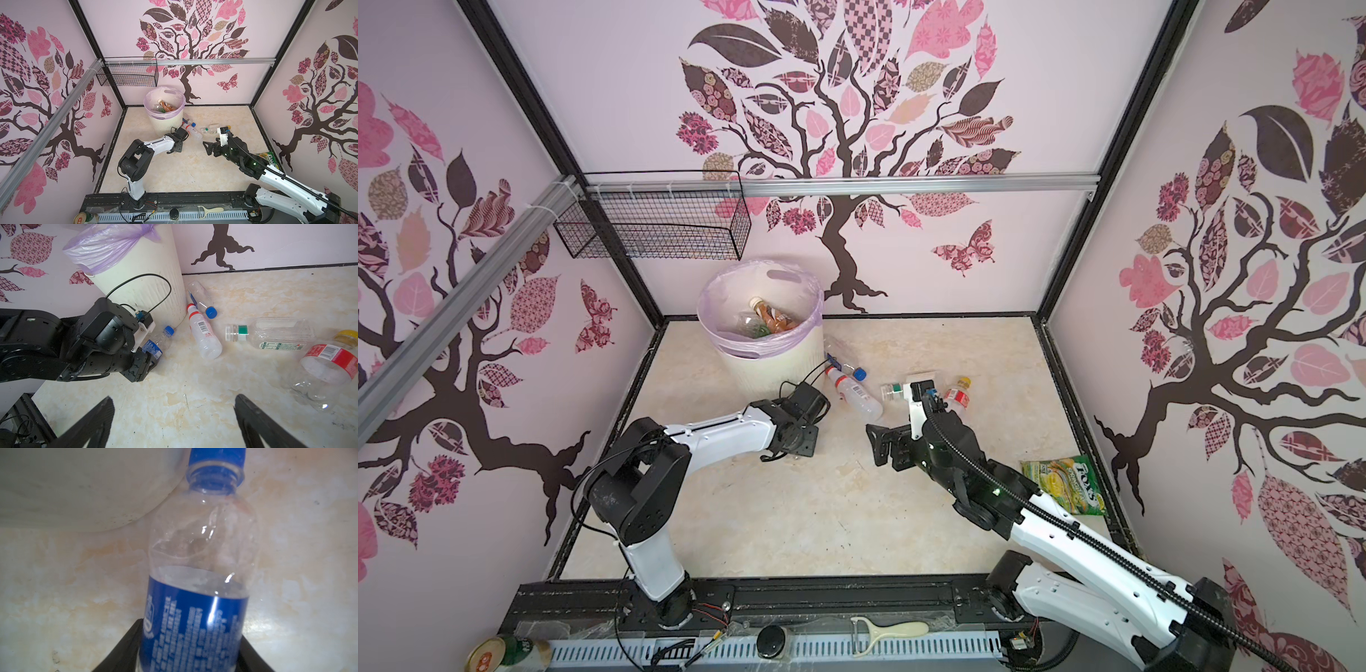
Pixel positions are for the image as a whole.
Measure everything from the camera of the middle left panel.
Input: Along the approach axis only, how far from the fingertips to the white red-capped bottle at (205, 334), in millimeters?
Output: Approximately 214 millimeters.
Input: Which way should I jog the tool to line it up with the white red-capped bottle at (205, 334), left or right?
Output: Right.
